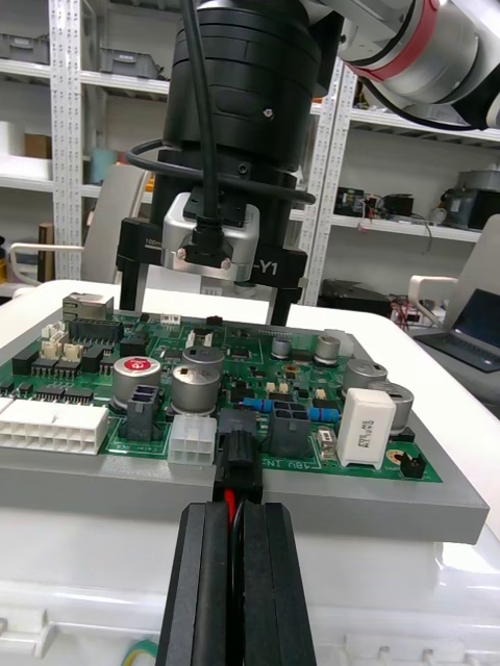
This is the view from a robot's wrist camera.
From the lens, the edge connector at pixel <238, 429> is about fourteen centimetres away.
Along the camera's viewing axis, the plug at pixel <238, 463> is twelve centimetres out.
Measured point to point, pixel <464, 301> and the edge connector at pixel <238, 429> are one hundred eighty-five centimetres apart.
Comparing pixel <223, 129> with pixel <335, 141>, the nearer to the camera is pixel <223, 129>.
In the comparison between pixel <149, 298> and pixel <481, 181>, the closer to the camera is pixel <149, 298>.
